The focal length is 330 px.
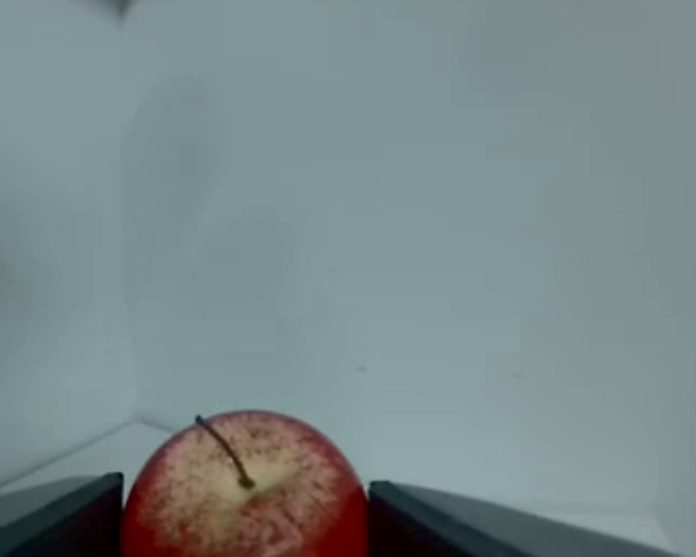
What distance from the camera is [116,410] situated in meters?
0.467

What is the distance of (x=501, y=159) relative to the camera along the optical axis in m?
0.342

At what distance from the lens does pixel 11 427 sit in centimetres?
27.8

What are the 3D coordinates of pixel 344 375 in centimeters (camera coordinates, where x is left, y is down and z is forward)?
(0.1, 11.5, 38.9)

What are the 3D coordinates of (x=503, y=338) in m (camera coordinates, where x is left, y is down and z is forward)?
(-0.164, 0.058, 0.345)

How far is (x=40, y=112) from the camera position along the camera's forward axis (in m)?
0.345

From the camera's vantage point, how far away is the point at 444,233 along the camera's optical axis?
1.179 feet

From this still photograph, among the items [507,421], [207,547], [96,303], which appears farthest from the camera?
[96,303]

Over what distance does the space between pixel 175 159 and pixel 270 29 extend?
0.238 meters

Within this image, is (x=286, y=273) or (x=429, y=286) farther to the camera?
(x=286, y=273)

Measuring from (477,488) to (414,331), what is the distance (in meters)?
0.200

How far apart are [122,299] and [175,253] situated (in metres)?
0.158

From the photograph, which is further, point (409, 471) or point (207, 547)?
point (409, 471)

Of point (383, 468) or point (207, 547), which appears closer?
point (207, 547)

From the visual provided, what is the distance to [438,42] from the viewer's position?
0.352 metres

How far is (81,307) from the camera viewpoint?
42.0cm

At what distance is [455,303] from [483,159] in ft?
0.494

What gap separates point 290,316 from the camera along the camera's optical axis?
406 millimetres

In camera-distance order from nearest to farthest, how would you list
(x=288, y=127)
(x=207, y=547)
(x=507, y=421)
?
(x=207, y=547), (x=507, y=421), (x=288, y=127)

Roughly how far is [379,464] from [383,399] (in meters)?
0.086

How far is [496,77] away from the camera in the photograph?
1.112 ft

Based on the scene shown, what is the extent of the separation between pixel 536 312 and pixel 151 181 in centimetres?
55.5

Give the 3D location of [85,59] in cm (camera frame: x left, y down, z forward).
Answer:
(43.5, -42.3, 41.9)
